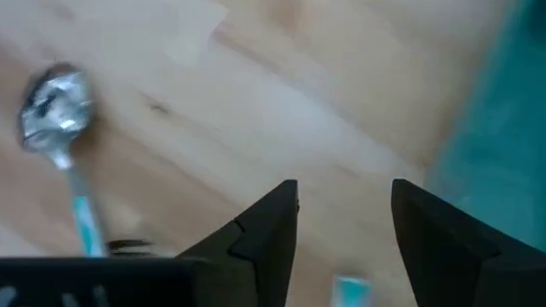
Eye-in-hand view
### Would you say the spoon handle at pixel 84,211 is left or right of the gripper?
left

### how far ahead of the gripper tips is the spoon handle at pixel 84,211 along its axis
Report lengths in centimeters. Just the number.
6.2

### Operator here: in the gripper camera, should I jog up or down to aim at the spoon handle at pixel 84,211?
down

